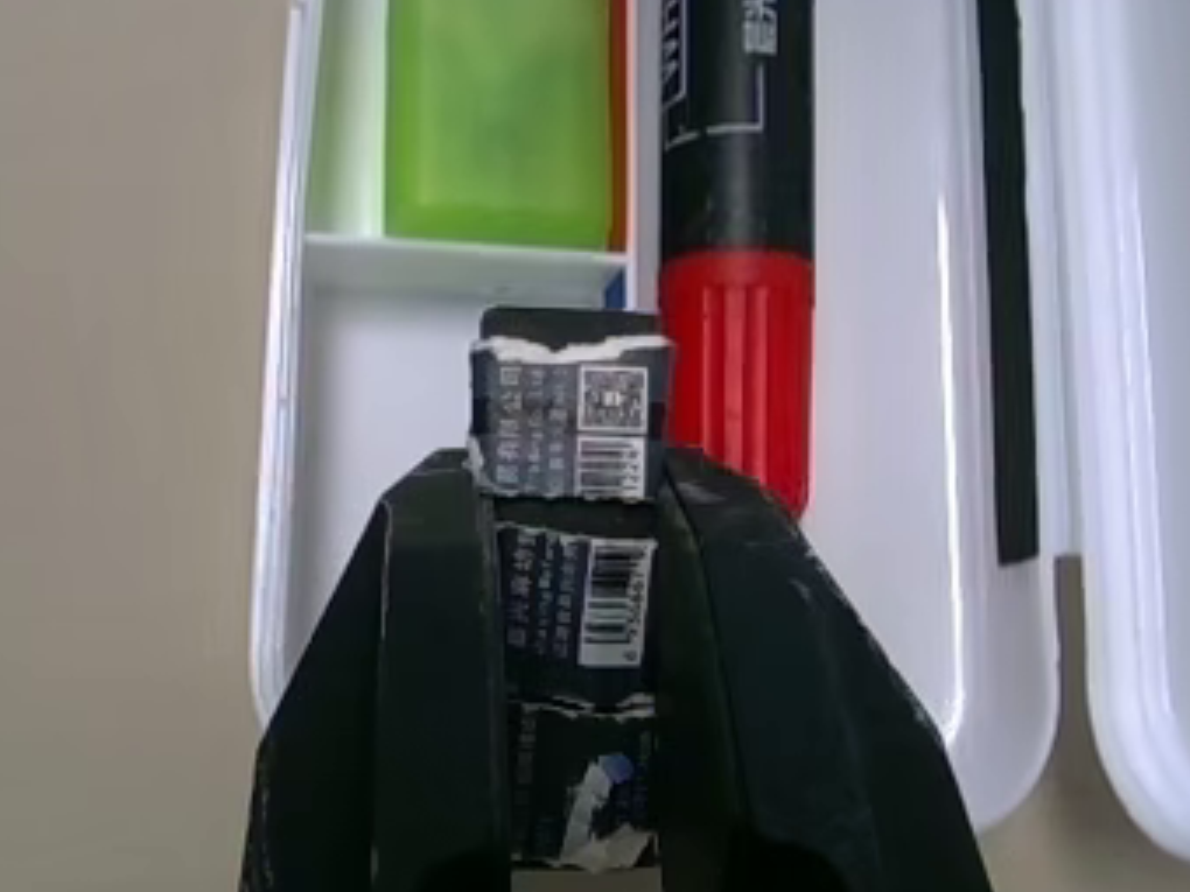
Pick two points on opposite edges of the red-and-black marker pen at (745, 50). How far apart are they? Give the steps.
True size: about 1.7 cm
Endpoints: (659, 50), (810, 50)
Size in the image = 810 - 659 = 151 px
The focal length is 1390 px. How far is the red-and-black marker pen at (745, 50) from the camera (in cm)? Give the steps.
Depth = focal length * true size / size in the image = 1390 * 1.7 / 151 = 15.6 cm
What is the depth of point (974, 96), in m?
0.17
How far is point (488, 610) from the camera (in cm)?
9.8
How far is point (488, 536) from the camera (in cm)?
10.8
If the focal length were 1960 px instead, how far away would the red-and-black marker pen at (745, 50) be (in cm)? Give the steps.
Depth = focal length * true size / size in the image = 1960 * 1.7 / 151 = 22.1 cm
